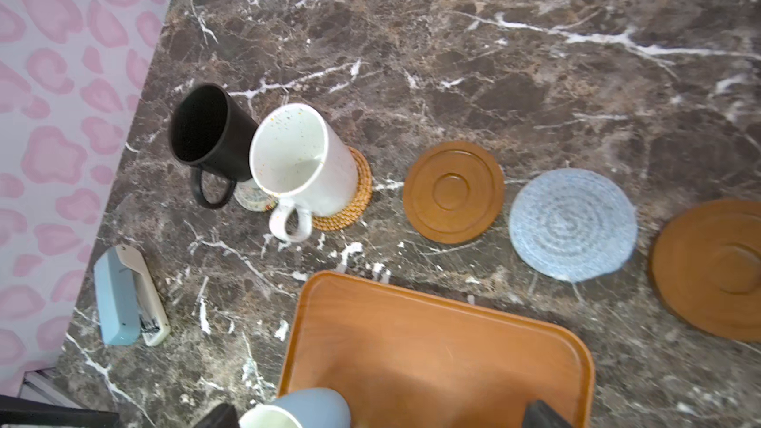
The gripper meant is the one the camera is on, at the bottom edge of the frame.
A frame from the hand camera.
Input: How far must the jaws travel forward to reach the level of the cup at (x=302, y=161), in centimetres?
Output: 31.4 cm
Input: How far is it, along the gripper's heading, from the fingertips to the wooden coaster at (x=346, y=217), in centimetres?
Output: 28.4 cm
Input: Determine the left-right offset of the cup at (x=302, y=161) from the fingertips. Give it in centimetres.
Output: 9.5 cm to the left
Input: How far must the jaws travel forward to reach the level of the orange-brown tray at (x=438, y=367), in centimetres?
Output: 16.5 cm
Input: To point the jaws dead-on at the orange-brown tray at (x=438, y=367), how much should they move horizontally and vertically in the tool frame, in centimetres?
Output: 6.2 cm to the right; 15.4 cm down
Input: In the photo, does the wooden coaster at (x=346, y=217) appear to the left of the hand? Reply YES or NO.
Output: YES
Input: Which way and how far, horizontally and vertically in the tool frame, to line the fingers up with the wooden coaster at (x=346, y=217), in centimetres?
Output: 4.0 cm to the left; 4.3 cm down
